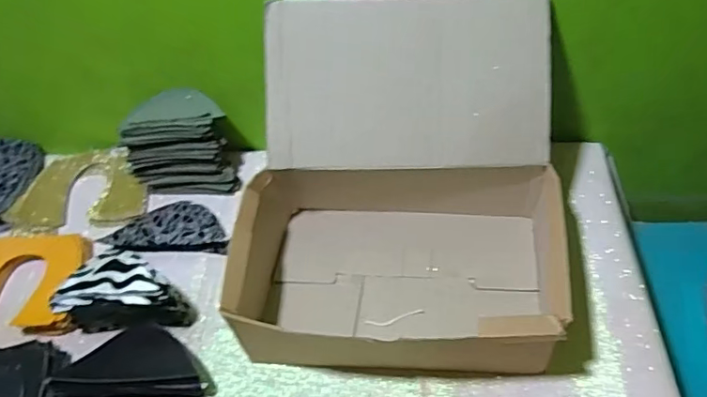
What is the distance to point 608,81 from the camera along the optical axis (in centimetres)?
65.0

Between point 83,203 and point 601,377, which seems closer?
point 601,377

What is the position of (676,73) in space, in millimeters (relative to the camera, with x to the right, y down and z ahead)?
(409, -158, 637)

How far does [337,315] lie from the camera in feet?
2.006

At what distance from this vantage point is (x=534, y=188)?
60.8 centimetres

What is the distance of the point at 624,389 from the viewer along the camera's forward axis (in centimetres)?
51.6

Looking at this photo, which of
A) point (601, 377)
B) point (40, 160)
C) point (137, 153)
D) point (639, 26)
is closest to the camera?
point (601, 377)

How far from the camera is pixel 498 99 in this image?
1.896ft

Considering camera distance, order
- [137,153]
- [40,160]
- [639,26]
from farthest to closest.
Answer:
[40,160]
[137,153]
[639,26]

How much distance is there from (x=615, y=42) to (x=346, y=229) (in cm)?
40.0

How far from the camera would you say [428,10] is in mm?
582

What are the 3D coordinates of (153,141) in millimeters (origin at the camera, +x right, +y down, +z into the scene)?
(-251, -74, 709)

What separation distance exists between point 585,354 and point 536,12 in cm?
36.4

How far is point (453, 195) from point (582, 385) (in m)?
0.251

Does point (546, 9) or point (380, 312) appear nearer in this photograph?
point (546, 9)

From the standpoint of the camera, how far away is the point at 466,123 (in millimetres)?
593

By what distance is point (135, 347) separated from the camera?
1.997ft

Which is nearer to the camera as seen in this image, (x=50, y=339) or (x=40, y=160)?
(x=50, y=339)

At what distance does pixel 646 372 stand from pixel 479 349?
0.166m

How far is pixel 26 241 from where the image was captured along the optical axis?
0.690 meters

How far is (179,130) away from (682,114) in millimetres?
657

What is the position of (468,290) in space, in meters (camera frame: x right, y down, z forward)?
(0.134, 0.105, 0.612)

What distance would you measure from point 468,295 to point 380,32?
1.029 feet
